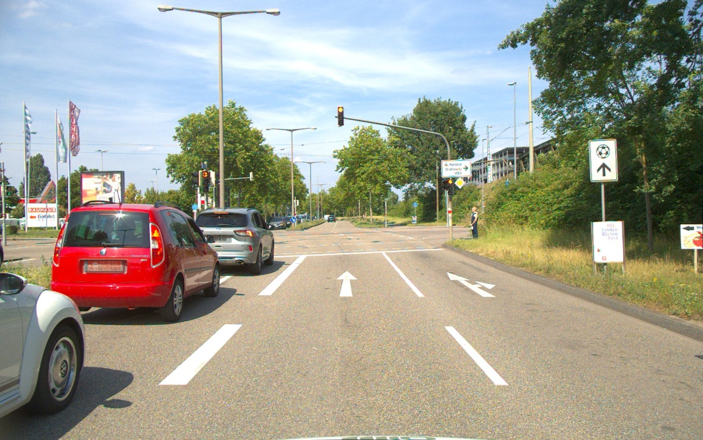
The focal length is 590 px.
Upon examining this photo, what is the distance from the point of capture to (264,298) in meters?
10.8

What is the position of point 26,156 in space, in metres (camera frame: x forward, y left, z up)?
(56.06, 31.37, 5.46)

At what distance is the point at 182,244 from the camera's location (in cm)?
872

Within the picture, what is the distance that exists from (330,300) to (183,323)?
10.0 ft

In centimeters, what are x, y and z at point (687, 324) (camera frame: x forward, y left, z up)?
(788, -441, -137)

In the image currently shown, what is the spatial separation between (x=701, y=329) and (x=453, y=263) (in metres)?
11.4

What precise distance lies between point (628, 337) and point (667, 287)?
328cm

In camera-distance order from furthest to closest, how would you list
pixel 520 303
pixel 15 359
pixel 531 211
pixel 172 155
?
pixel 172 155 > pixel 531 211 > pixel 520 303 > pixel 15 359

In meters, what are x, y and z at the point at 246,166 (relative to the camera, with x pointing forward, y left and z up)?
(65.74, 12.31, 5.32)

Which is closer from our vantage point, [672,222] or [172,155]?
[672,222]

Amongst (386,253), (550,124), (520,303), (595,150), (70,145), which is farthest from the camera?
(70,145)

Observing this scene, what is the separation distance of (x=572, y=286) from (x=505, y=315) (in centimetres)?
338

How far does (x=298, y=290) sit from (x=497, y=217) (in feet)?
74.6

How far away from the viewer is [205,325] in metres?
8.21

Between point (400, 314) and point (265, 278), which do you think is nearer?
point (400, 314)

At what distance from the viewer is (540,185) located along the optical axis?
111ft

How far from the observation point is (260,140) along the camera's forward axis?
221 ft

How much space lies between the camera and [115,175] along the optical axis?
51.1 metres

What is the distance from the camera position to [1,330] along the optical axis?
3.79 metres

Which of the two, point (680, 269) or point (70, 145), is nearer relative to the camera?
point (680, 269)

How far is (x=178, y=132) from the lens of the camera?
6417cm

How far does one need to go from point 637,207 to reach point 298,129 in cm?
4520

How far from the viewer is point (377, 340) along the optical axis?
23.9ft
